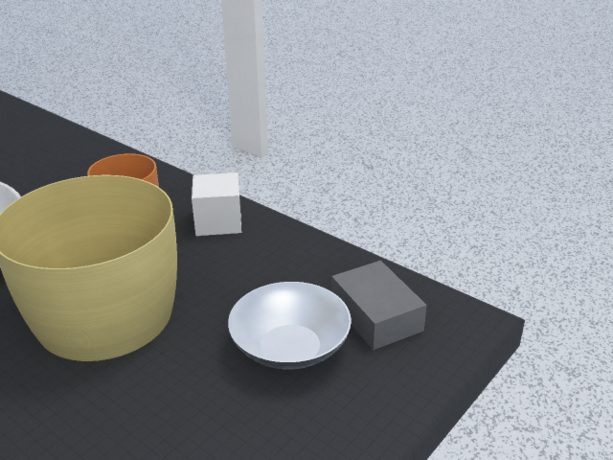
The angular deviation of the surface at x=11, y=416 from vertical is 90 deg.
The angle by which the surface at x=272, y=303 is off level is 48 deg.
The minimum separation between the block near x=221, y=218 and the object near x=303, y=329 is 11.0 cm.
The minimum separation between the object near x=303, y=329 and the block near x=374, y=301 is 0.8 cm.
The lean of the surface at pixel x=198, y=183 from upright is 89 deg.
